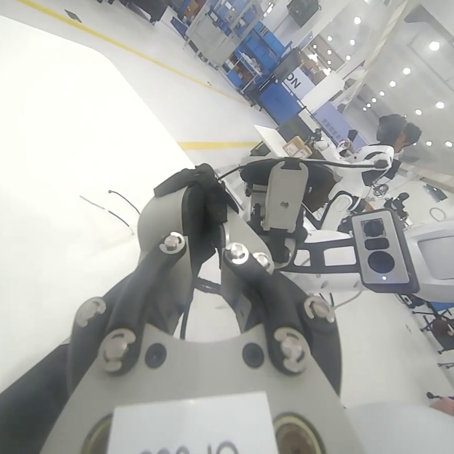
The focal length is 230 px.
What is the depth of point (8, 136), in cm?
31.8
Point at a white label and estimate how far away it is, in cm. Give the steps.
Location: (224, 430)
Opposite edges: (111, 428), (273, 428)
Size in pixels = 273 − 111 = 162 px
Real size ≈ 3.4 cm
Distance from the camera = focal length × real size ÷ size in pixels = 230 × 3.4 ÷ 162 = 4.8 cm
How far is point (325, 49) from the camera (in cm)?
576.3
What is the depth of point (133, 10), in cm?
358.0
